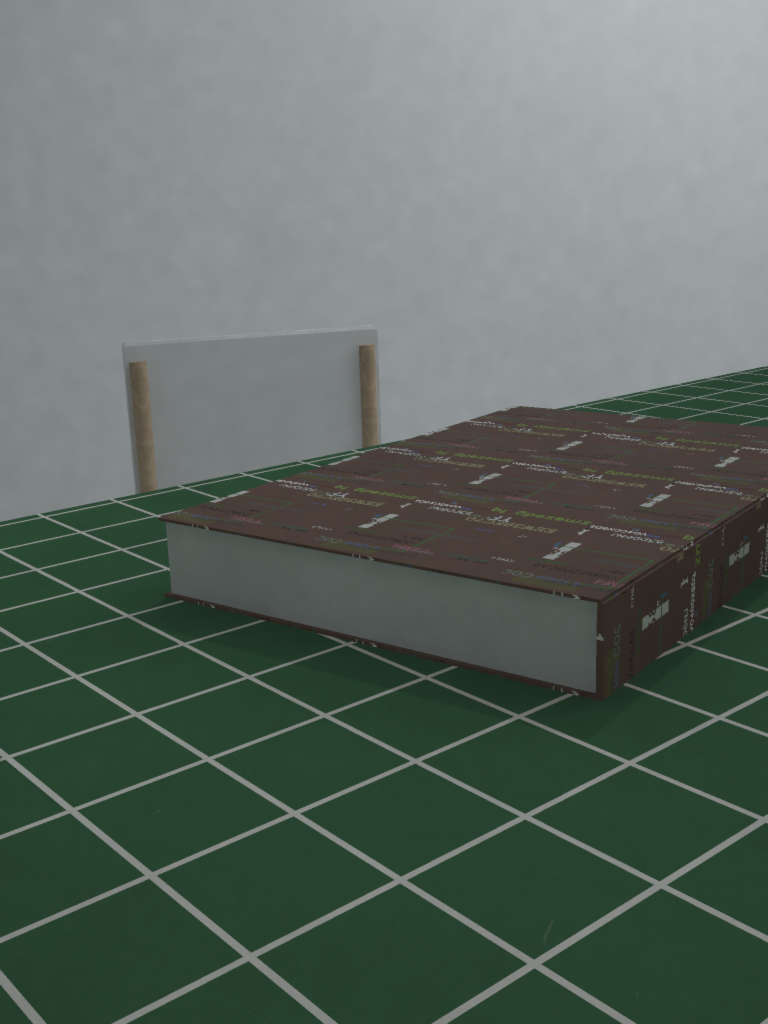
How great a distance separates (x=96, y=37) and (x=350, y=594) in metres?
2.265

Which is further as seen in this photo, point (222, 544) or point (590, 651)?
point (222, 544)

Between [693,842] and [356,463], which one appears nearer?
[693,842]

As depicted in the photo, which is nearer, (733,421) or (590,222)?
(733,421)

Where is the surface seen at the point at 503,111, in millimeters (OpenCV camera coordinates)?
(270, -904, 2644)

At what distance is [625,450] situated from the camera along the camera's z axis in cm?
48.7

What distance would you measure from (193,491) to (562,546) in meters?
0.255

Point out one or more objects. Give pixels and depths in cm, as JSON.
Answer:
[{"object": "book", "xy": [498, 543], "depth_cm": 36.3}]

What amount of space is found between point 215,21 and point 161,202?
38.1 centimetres

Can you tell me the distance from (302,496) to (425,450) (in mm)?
88

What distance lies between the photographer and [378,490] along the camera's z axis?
1.425 feet

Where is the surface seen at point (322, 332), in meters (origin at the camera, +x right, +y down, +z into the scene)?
(-0.101, -0.296, 1.931)

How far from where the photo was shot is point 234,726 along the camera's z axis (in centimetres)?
31.0

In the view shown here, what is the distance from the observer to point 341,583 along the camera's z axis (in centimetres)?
36.6

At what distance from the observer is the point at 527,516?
0.393 metres

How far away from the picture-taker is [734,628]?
366mm

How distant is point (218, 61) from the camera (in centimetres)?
241.8

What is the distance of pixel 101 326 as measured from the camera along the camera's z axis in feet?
8.091
